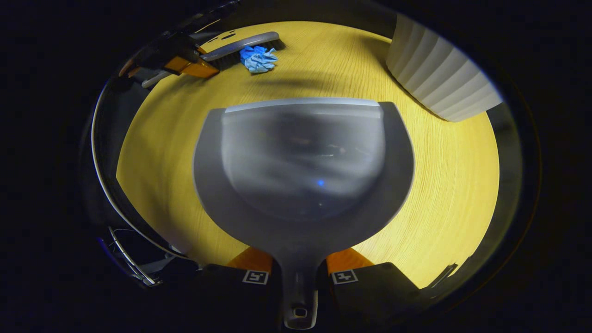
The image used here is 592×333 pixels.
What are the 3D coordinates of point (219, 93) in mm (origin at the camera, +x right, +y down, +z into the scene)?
(-113, -127, 166)

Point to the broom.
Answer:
[240, 42]

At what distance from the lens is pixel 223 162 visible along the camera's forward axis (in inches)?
5.91

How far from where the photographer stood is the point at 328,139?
0.140 meters

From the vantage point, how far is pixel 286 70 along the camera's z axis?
0.161 metres

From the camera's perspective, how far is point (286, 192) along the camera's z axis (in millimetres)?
142

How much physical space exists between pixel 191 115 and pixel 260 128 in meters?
0.130

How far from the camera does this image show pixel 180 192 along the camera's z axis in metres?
0.151

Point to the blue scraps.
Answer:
(258, 58)

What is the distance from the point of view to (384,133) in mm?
132

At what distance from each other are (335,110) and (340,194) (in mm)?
94

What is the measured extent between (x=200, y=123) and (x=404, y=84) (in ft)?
0.946

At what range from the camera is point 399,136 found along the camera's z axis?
0.112 m

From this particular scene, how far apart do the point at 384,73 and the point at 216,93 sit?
257mm

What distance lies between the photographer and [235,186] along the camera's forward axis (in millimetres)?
150

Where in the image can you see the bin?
[439,79]

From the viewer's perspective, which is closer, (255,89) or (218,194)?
(218,194)

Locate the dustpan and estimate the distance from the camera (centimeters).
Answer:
(303, 162), 14.2 centimeters

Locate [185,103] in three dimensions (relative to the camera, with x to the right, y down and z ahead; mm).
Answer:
(-191, -130, 175)

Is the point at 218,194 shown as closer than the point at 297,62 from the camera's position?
Yes
